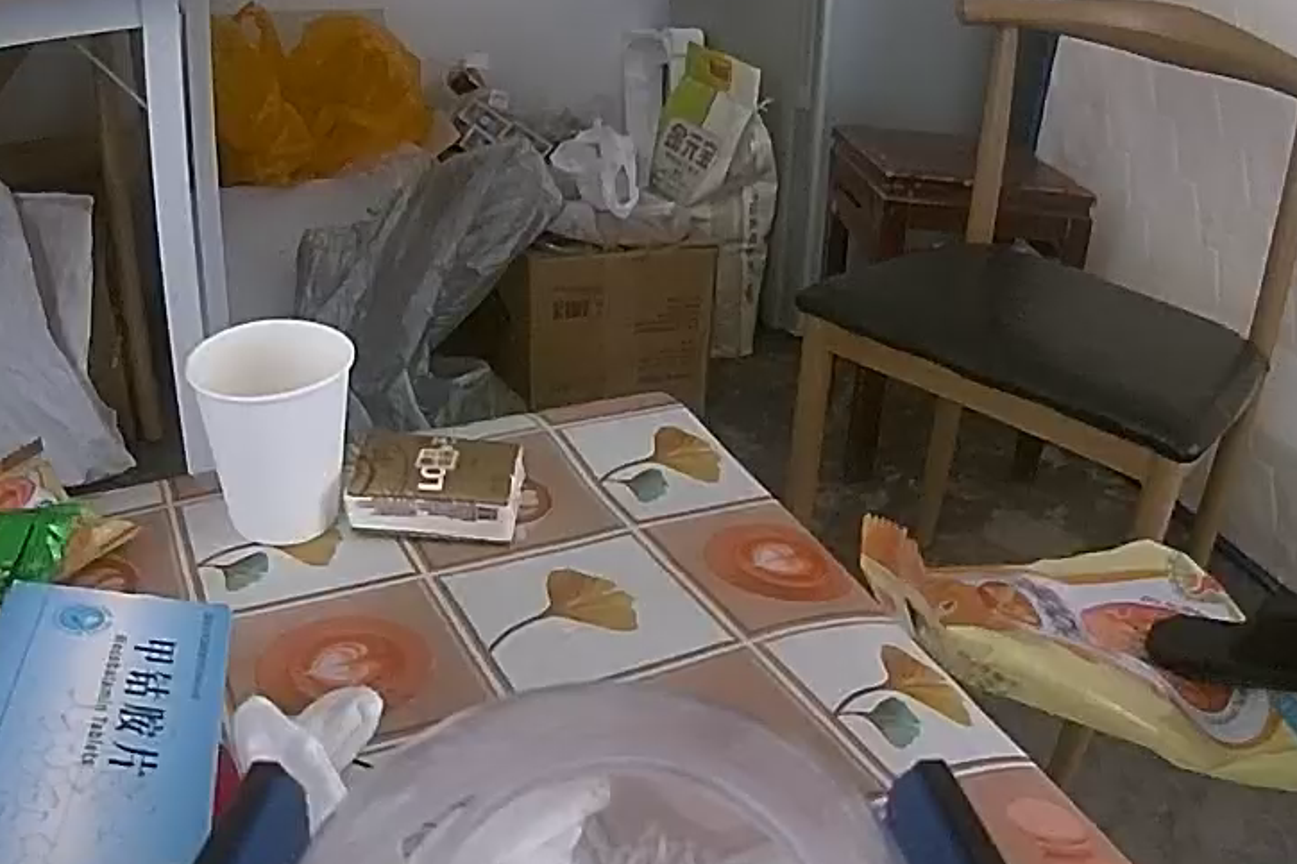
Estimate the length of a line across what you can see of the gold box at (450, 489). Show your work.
Actual size ≈ 7.8 cm
Opposite edges: (348, 481), (526, 495)
Size in pixels = √((526 - 348)² + (495 - 481)²) = 179 px
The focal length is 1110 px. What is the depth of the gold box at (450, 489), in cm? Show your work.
Depth = focal length · actual size / size in pixels = 1110 · 7.8 / 179 = 48.4 cm
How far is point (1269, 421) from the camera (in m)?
1.250
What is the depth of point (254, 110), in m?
1.555
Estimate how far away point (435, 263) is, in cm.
132.0
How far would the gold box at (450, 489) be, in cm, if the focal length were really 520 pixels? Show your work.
Depth = focal length · actual size / size in pixels = 520 · 7.8 / 179 = 22.7 cm
